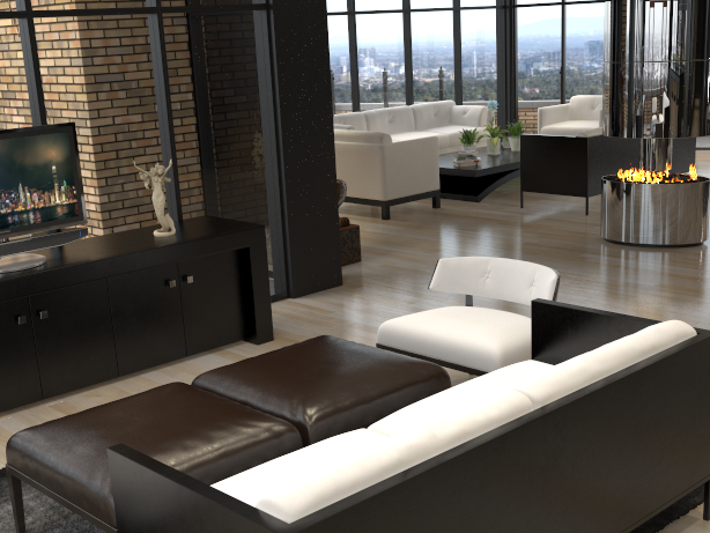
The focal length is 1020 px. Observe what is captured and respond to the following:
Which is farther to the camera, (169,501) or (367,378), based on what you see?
(367,378)

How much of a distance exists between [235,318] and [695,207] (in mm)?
4085

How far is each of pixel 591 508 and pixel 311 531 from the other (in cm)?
122

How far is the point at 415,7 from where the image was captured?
13608mm

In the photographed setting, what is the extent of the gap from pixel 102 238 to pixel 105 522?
9.68ft

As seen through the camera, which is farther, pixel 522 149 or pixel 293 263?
pixel 522 149

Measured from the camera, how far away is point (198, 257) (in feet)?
19.5

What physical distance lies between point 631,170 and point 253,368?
5.10 metres

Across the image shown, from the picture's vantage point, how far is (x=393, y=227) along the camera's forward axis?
9.84 meters

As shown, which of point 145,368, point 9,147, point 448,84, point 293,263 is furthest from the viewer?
point 448,84

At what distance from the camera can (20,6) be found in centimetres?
584

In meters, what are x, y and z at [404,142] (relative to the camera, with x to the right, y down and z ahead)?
(0.49, -1.23, 10.24)

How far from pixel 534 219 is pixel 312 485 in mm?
7666

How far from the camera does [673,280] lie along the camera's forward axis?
734 cm

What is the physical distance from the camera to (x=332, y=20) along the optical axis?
12.7m

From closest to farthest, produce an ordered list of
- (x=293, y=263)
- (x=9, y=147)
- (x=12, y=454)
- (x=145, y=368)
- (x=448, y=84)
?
1. (x=12, y=454)
2. (x=9, y=147)
3. (x=145, y=368)
4. (x=293, y=263)
5. (x=448, y=84)

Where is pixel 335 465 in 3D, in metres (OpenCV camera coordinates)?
(-0.05, 0.51, 2.59)

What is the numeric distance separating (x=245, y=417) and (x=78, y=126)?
3.00 meters

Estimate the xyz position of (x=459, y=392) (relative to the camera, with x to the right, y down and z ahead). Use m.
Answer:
(0.40, 0.48, 3.86)

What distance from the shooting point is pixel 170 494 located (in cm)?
269

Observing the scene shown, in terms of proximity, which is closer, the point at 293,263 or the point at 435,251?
the point at 293,263

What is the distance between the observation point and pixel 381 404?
4.13 metres

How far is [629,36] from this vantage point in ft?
26.7
